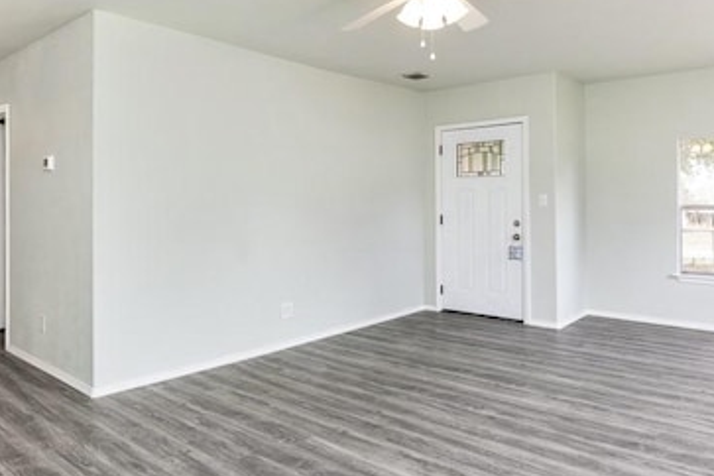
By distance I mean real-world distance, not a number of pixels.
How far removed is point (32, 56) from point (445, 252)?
15.8 feet

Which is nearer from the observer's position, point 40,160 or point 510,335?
point 40,160

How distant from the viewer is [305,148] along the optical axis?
5.39m

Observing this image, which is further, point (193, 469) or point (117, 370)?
point (117, 370)

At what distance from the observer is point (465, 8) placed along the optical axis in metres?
3.06

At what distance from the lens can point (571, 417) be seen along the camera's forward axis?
381cm

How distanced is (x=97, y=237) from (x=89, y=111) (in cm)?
87

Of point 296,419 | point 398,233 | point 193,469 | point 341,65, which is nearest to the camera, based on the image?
point 193,469

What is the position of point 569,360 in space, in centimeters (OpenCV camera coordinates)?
(170, 99, 508)

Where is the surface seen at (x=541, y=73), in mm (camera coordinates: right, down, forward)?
(1824, -1670, 6045)

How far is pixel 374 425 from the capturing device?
3.57m

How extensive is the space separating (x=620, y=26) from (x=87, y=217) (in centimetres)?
411

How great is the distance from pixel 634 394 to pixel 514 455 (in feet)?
4.87

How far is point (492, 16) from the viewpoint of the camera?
410 centimetres

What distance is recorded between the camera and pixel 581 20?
4.32m

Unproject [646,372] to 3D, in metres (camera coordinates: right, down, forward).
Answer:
(2.15, 1.01, 4.81)

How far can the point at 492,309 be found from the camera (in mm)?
6678

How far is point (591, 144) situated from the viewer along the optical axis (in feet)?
22.2

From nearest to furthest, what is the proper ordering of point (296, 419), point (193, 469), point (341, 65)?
point (193, 469) < point (296, 419) < point (341, 65)

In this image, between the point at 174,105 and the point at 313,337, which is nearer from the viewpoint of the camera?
the point at 174,105

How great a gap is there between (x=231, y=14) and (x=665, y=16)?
3048 millimetres

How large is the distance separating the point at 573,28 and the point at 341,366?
3.15m

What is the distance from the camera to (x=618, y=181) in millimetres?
6635
